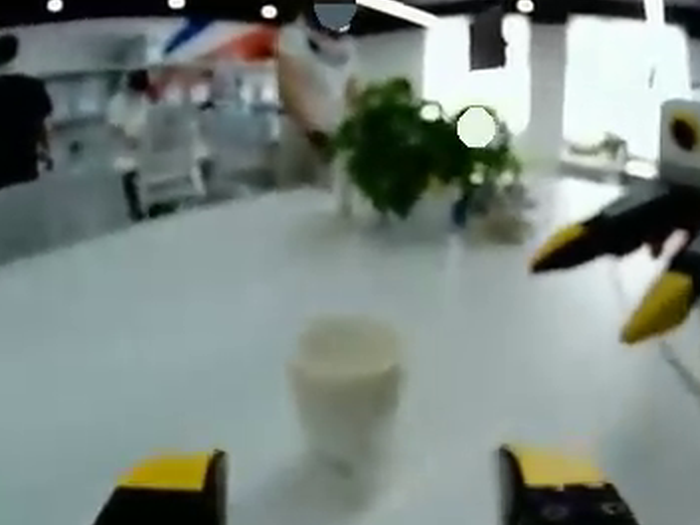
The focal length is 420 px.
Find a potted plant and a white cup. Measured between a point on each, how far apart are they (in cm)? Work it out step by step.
Potted plant: pixel (402, 152), depth ≈ 74.9 cm
White cup: pixel (345, 370), depth ≈ 22.8 cm
Gap across the image ≈ 29.0 cm
Depth gap = 74.9 − 22.8 = 52.1 cm
Total distance = √(gap across the image² + depth gap²) = √(29.0² + 52.1²) = 59.6 cm
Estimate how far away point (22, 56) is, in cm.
307.6
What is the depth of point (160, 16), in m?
4.15
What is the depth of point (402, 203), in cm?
80.2
